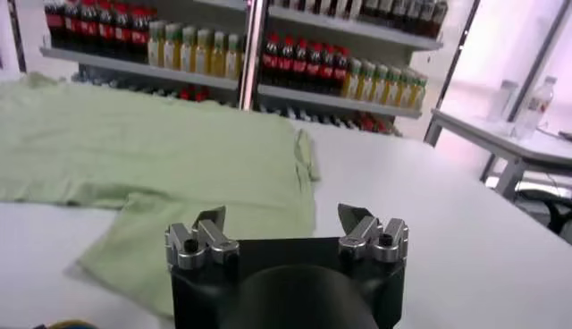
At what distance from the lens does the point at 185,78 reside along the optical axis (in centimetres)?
142.7

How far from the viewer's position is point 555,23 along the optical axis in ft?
6.65

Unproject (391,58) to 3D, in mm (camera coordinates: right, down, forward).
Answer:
(630, -670, 1813)

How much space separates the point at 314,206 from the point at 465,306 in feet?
0.61

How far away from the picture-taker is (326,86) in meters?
1.53

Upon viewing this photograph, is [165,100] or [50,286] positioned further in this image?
[165,100]

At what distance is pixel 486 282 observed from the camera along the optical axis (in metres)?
0.31

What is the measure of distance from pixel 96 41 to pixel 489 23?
2.40 metres

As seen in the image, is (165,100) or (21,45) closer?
(165,100)

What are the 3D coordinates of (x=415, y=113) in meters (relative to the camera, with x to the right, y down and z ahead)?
(0.668, -0.291, 1.569)

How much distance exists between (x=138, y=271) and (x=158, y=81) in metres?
1.66

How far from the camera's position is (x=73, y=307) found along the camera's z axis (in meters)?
0.20

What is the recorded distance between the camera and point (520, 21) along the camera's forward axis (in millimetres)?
2031

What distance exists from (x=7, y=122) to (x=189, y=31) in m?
1.13

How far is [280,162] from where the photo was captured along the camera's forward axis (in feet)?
1.57

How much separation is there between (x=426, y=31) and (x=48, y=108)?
1.60m

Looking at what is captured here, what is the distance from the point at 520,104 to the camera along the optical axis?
2.22 meters

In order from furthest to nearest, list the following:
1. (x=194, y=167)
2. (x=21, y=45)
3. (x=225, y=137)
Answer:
(x=21, y=45)
(x=225, y=137)
(x=194, y=167)

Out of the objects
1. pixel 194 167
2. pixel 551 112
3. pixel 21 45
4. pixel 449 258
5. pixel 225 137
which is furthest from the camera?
pixel 551 112

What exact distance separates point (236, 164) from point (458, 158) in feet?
8.02

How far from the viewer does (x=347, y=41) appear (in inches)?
68.16

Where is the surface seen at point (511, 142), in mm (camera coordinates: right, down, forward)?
(742, -84, 981)

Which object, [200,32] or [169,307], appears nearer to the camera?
[169,307]
